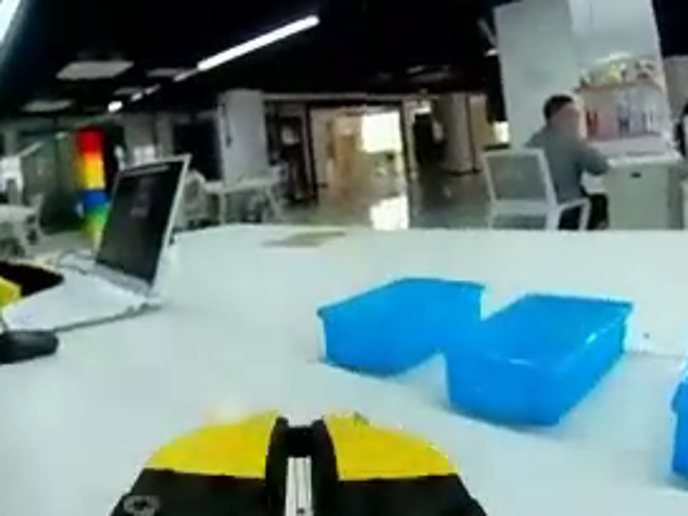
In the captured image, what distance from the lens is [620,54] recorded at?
341.5 cm

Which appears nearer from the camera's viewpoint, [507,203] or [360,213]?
[507,203]

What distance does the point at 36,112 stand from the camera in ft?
16.127

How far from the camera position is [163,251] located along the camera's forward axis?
838 millimetres

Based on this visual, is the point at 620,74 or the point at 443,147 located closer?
the point at 620,74

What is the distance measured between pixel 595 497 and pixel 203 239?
5.044ft

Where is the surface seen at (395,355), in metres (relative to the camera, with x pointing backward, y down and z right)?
(-0.526, 0.097, 0.052)

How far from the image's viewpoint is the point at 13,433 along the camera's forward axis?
16.01 inches

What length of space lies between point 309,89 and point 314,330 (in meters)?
4.291

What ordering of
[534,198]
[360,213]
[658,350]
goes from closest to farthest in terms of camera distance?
[658,350] < [534,198] < [360,213]

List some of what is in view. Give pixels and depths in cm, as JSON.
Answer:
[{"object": "laptop", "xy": [140, 223], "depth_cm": 93.7}]

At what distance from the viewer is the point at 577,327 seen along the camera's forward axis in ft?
1.681

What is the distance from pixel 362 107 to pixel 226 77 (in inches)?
54.00

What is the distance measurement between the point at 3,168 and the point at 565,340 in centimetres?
585.3

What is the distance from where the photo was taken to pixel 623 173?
2.825 m

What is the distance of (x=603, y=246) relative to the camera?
94.1cm

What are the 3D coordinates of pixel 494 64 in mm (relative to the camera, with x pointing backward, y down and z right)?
(-4597, -1742, 1426)

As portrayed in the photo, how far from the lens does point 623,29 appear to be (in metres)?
3.371
